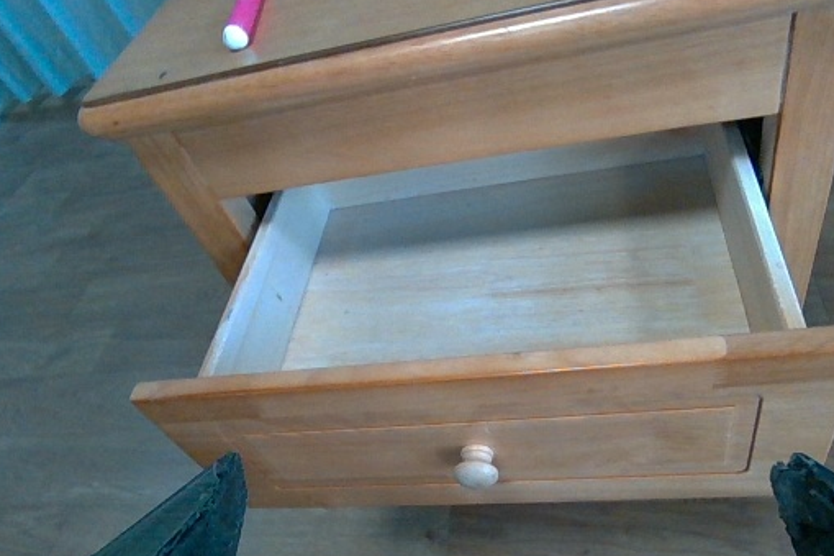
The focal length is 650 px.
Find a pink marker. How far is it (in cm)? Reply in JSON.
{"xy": [240, 27], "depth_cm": 39.5}
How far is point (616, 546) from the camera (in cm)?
63.5
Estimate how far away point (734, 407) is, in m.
0.31
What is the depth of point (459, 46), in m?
0.35
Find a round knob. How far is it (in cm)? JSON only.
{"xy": [475, 471], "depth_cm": 34.6}
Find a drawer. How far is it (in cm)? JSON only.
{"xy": [574, 319], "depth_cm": 45.5}
